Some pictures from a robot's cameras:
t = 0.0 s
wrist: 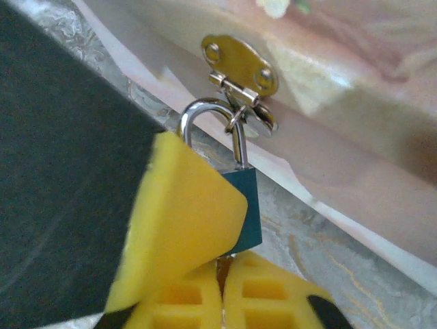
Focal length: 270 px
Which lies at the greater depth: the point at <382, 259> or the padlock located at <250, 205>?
the point at <382, 259>

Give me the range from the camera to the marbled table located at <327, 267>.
about 14.5 cm

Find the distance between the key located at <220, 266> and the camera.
about 8.0 cm

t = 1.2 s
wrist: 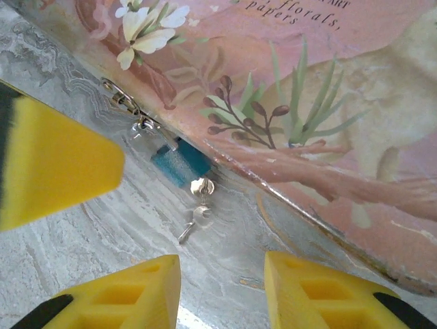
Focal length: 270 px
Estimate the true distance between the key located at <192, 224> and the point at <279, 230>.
about 5.4 cm

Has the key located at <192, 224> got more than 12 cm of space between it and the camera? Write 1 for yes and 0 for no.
1

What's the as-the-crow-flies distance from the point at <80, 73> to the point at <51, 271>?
about 15.9 cm

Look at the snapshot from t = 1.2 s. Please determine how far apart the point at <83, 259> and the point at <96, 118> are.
about 10.6 cm

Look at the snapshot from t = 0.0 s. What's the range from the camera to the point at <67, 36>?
about 24.3 cm

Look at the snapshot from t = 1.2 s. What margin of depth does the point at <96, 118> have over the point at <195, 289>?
about 5.3 cm

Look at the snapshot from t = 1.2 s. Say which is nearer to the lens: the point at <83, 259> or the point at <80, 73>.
the point at <83, 259>

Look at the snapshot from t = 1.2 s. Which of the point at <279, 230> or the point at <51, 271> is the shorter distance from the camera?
the point at <279, 230>

